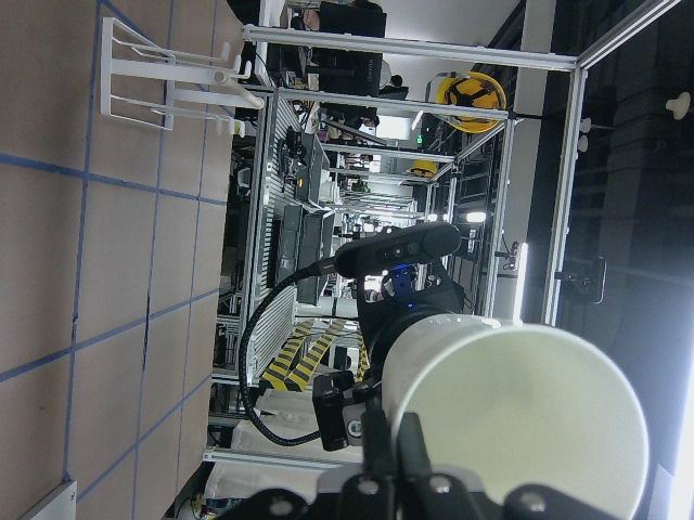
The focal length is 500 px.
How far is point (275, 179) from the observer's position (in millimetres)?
2013

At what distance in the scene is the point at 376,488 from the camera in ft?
0.369

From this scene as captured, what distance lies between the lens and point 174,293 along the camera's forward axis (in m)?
1.060

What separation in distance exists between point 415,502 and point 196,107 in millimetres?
1067

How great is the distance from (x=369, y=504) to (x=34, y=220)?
614 mm

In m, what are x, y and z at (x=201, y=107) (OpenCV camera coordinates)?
(-0.318, -0.331, 1.076)

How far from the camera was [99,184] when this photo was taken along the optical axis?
2.356 feet

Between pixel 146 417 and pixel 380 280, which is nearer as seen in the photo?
pixel 380 280

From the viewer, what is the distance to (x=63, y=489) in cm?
69.4

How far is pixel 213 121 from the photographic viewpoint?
1191 mm

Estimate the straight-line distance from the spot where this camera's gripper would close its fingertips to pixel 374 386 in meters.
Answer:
0.106

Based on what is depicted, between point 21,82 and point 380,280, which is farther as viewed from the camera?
point 21,82

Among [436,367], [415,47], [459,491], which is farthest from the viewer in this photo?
[415,47]

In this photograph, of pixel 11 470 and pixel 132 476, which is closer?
pixel 11 470

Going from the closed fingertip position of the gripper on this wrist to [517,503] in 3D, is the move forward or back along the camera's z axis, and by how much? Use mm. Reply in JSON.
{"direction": "back", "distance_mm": 55}

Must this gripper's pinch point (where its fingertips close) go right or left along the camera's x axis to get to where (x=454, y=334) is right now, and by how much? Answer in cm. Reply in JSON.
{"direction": "right", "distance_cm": 2.3}

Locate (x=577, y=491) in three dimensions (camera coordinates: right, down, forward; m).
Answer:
(0.083, 0.084, 0.183)

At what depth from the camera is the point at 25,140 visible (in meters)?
0.553

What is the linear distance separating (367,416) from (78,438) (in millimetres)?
739

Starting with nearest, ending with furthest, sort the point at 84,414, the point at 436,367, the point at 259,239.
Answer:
the point at 436,367
the point at 84,414
the point at 259,239

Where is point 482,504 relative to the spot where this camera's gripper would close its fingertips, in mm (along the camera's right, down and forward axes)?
(17, -3, -48)

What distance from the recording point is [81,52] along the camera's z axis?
2.104 ft

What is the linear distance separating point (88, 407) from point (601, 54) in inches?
52.32

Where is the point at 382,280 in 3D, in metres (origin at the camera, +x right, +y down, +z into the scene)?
(0.025, 0.014, 0.390)

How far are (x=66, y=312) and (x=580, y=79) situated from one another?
4.275ft

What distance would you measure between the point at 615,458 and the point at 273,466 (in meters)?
1.523

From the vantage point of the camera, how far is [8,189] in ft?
1.754
